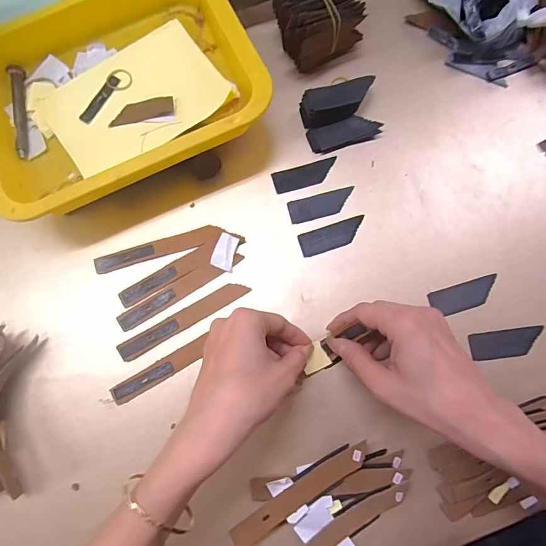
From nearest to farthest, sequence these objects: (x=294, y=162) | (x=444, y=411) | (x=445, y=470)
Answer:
1. (x=444, y=411)
2. (x=445, y=470)
3. (x=294, y=162)

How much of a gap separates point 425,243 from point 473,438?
0.585 feet

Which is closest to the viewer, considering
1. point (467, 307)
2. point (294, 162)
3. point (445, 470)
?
point (445, 470)

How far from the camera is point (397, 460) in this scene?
31.3 cm

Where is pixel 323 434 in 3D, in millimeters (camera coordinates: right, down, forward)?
(43, 138, 329)

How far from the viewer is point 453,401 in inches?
9.68

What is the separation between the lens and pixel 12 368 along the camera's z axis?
0.33 meters

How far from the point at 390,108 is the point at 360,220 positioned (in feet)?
0.41

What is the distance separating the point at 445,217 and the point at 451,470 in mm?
217

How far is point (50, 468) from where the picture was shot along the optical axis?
320 millimetres

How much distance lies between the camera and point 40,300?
35.7 centimetres

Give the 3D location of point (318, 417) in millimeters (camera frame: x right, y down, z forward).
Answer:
(39, 125, 332)

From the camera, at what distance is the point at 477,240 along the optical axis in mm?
361

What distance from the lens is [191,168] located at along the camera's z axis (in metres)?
0.36

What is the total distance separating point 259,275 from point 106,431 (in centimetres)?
18.6

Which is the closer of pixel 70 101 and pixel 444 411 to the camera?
pixel 444 411

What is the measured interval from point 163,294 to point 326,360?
158 mm

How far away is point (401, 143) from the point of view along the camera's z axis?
385 mm

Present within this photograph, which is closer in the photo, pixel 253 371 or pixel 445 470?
pixel 253 371

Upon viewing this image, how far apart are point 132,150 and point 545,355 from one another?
0.41 metres

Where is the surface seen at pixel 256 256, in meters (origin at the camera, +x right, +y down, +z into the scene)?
(-0.016, -0.015, 0.361)

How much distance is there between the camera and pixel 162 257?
362 mm
